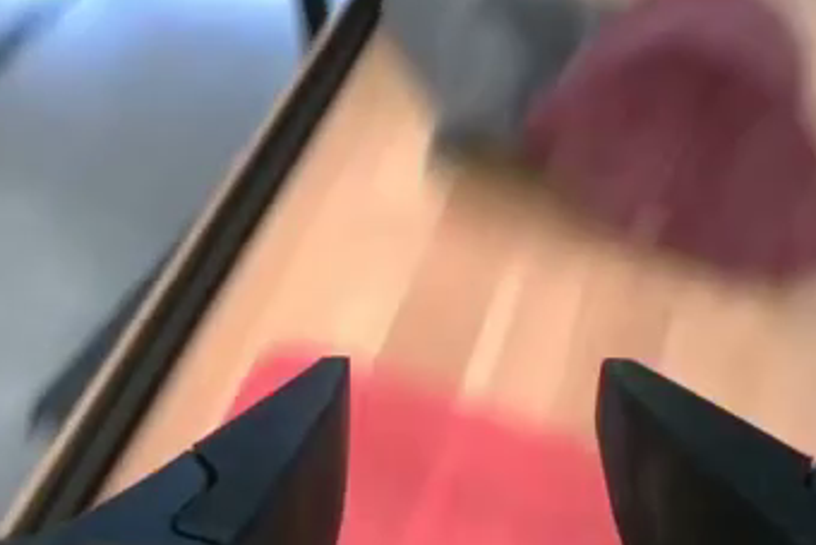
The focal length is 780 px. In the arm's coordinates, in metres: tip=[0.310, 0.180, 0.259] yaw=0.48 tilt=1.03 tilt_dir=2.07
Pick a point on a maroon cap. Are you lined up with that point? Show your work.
Maroon cap: pixel (668, 135)
Where the gripper would land if lowered straight down: below the picture
Offset right in the picture ≈ 0.132 m
Offset up in the picture ≈ 0.268 m
Picture right, in the arm's axes = (cos(yaw), sin(yaw)) = (cos(0.48), sin(0.48)) = (0.887, 0.462)
Picture up, in the arm's axes = (-sin(yaw), cos(yaw)) = (-0.462, 0.887)
Move = offset right × picture right + offset up × picture up = 0.132 × (0.887, 0.462) + 0.268 × (-0.462, 0.887) = (-0.007, 0.299) m
New position = tip + move = (0.310, 0.180) + (-0.007, 0.299) = (0.303, 0.479) m
Distance to move = √((-0.007)² + 0.299²) = 0.299 m
Lined up (within 0.02 m)? 0.299 ≥ 0.02, so no
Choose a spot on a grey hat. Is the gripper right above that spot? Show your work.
Grey hat: pixel (488, 22)
Where the gripper would land if lowered straight down: below the picture
Offset right in the picture ≈ 0.040 m
Offset up in the picture ≈ 0.366 m
Picture right, in the arm's axes = (cos(yaw), sin(yaw)) = (cos(0.48), sin(0.48)) = (0.887, 0.462)
Picture up, in the arm's axes = (-sin(yaw), cos(yaw)) = (-0.462, 0.887)
Move = offset right × picture right + offset up × picture up = 0.040 × (0.887, 0.462) + 0.366 × (-0.462, 0.887) = (-0.134, 0.343) m
New position = tip + move = (0.310, 0.180) + (-0.134, 0.343) = (0.176, 0.523) m
Distance to move = √((-0.134)² + 0.343²) = 0.368 m
Lined up (within 0.02 m)? 0.368 ≥ 0.02, so no
